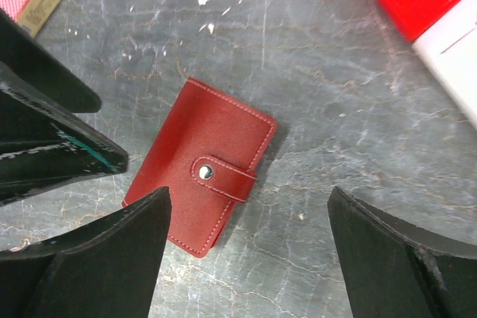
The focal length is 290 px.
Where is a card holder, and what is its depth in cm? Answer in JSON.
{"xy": [215, 135], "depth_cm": 19.2}
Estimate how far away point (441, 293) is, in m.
0.061
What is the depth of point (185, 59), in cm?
22.5
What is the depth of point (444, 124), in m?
0.185
